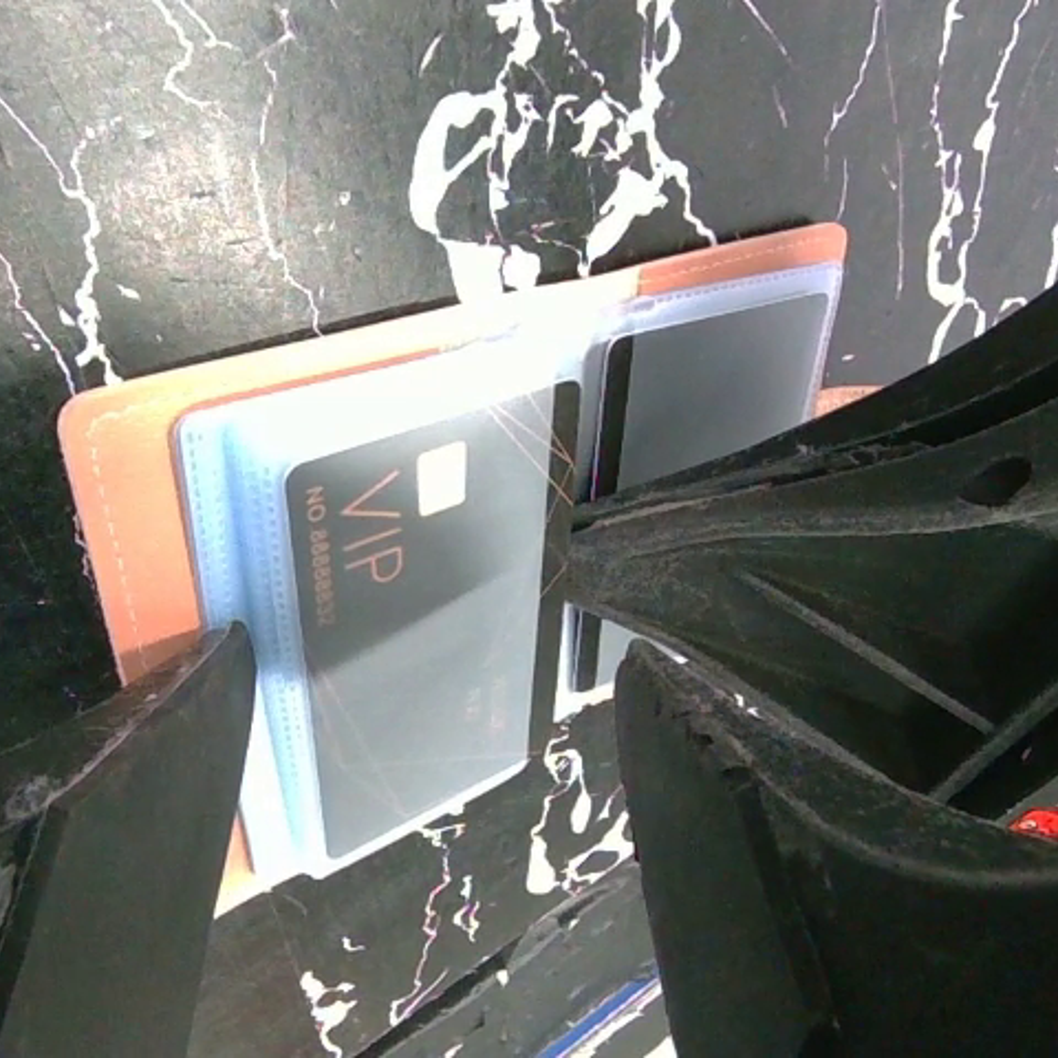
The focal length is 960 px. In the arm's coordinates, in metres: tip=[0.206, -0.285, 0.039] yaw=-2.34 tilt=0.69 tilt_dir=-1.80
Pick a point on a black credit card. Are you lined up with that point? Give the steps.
Black credit card: at (428, 512)
Going straight down, the gripper lands at: (384, 614)
Offset right in the image ≈ 0.009 m
Offset up in the image ≈ 0.016 m
Image right, in the arm's axes = (cos(yaw), sin(yaw)) = (cos(-2.34), sin(-2.34)) = (-0.696, -0.718)
Image up, in the arm's axes = (-sin(yaw), cos(yaw)) = (0.718, -0.696)
Move = offset right * image right + offset up * image up = 0.009 * (-0.696, -0.718) + 0.016 * (0.718, -0.696) = (0.005, -0.018) m
Goal = tip + move = (0.206, -0.285) + (0.005, -0.018) = (0.211, -0.303) m
Length of the move = sqrt(0.005^2 + (-0.018)^2) = 0.019 m
Lined up (within 0.02 m)? 0.019 < 0.02, so yes
